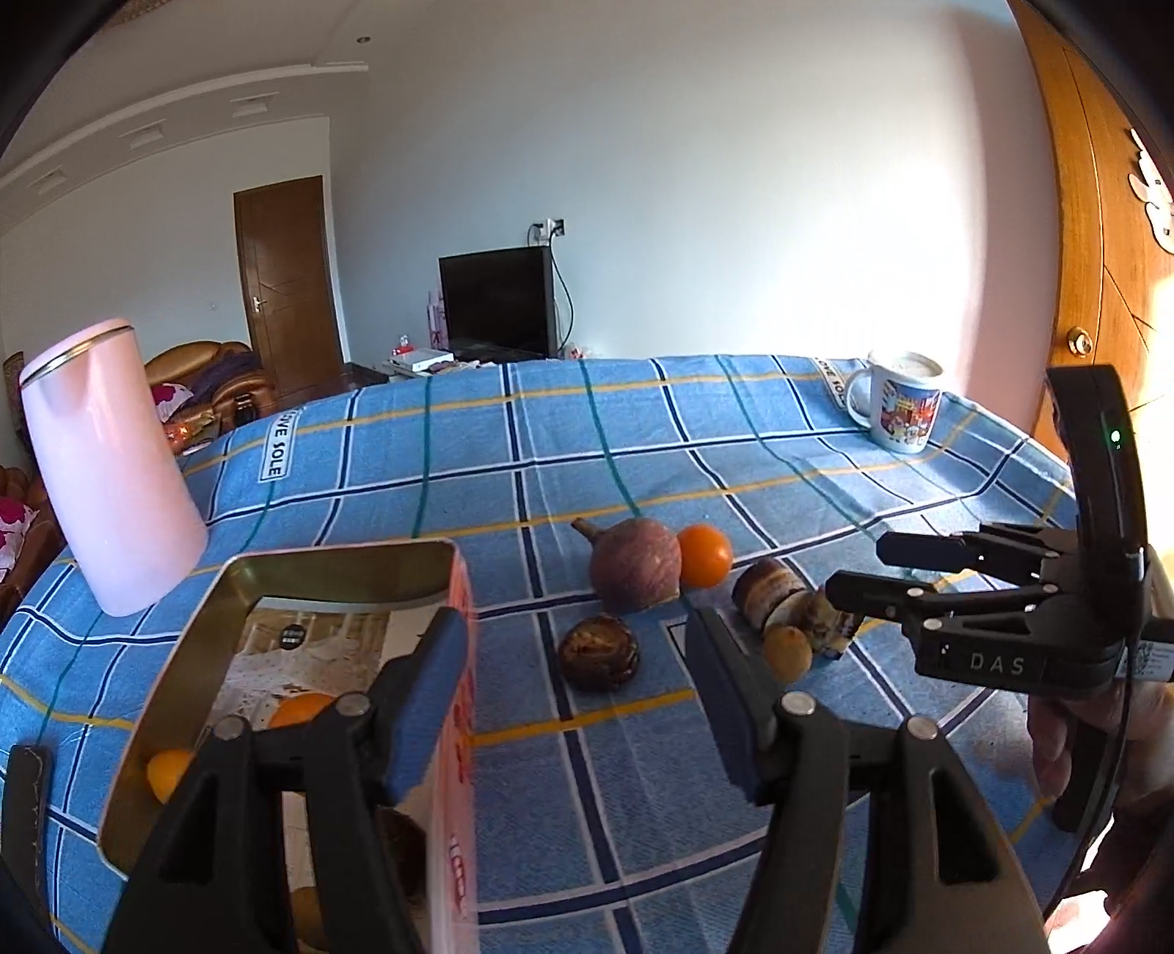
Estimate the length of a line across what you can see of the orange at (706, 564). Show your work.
Real size ≈ 3.5 cm
Endpoints: (703, 524), (708, 587)
Size in pixels = √((708 − 703)² + (587 − 524)²) = 63 px
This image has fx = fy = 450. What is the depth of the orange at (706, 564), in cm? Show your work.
Distance = focal length × real size ÷ size in pixels = 450 × 3.5 ÷ 63 = 25.0 cm
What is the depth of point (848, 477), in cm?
34.4
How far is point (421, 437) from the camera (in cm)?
38.0
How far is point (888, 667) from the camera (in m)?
0.180
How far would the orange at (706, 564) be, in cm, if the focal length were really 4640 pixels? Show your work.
Distance = focal length × real size ÷ size in pixels = 4640 × 3.5 ÷ 63 = 257.8 cm
